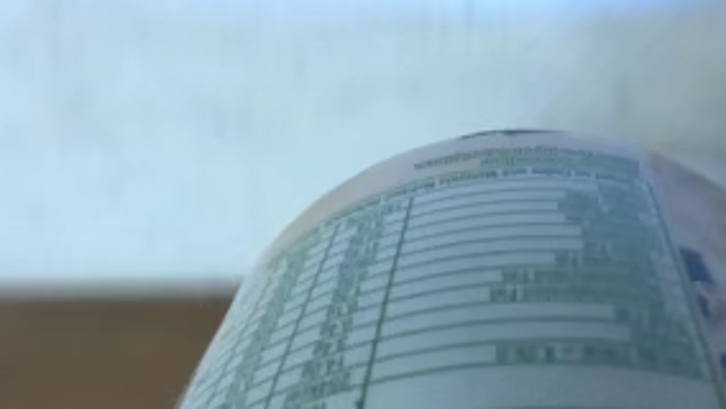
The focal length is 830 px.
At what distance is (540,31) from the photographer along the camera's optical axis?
185 mm

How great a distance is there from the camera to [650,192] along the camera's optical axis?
0.280 feet

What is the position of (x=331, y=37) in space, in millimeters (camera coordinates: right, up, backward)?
(-6, 40, -206)

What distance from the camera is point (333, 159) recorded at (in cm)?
24.3

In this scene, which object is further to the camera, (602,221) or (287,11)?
(287,11)

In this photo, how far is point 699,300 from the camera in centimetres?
6.9

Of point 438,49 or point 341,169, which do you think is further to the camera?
point 341,169

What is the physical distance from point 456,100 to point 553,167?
12.3 centimetres

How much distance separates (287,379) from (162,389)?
249mm

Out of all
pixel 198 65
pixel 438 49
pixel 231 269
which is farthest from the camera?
pixel 231 269

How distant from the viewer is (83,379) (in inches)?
12.73

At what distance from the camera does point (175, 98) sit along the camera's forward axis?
24.0 centimetres

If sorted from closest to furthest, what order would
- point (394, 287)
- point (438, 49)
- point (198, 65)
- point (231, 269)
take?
1. point (394, 287)
2. point (438, 49)
3. point (198, 65)
4. point (231, 269)

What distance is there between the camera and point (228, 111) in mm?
239

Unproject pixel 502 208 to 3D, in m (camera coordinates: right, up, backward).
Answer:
(0.014, 0.000, -0.082)

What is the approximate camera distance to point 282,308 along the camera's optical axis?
0.274ft

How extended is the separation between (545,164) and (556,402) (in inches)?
1.46

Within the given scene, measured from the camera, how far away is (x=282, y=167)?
253 millimetres

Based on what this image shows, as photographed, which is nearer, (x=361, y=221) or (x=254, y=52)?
(x=361, y=221)

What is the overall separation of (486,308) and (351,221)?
1.02 inches

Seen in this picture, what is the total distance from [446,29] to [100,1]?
0.282ft

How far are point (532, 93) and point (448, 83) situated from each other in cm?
2.1

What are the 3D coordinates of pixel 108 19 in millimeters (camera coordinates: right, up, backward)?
(-61, 45, -223)
